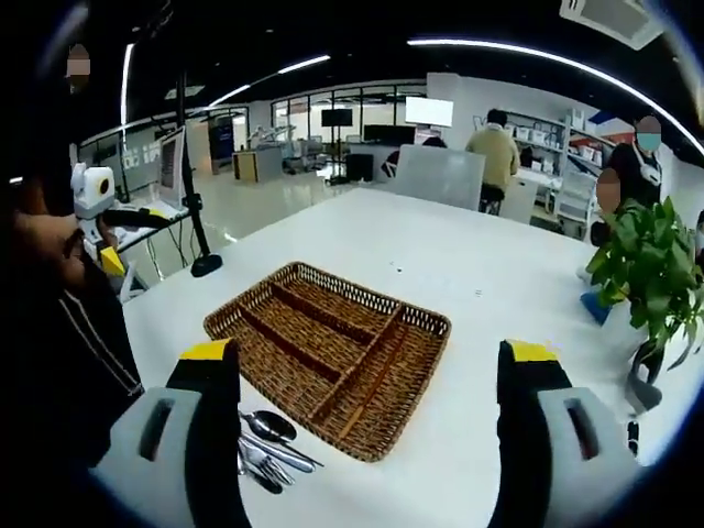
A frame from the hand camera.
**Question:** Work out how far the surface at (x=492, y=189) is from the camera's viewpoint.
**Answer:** About 196.9 centimeters.

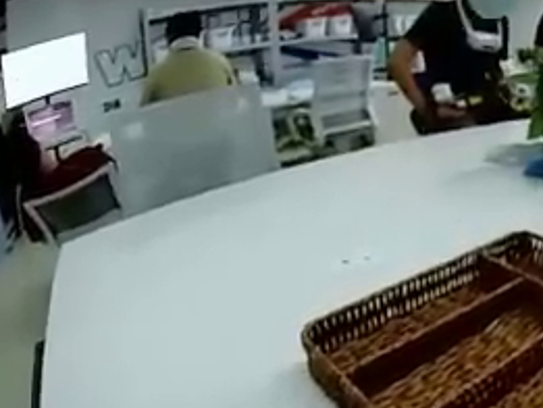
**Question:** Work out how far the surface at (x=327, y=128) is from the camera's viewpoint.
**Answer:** About 290.5 centimeters.

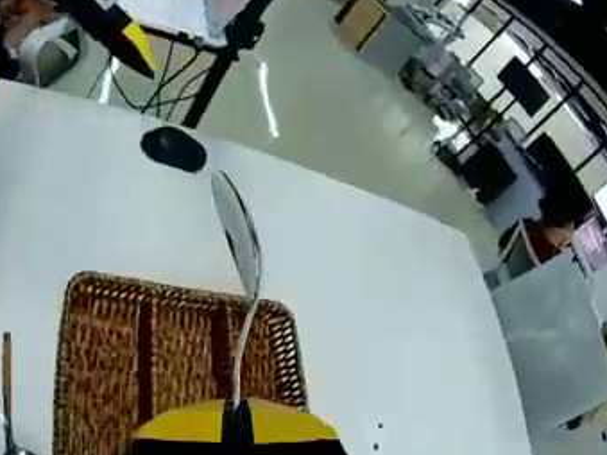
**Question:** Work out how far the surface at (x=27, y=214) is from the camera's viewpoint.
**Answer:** About 34.3 centimeters.

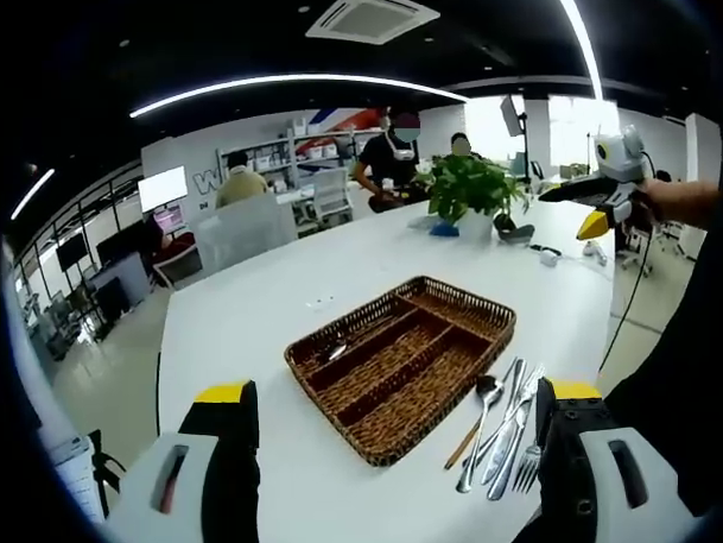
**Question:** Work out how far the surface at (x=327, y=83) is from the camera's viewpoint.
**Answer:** About 363.5 centimeters.

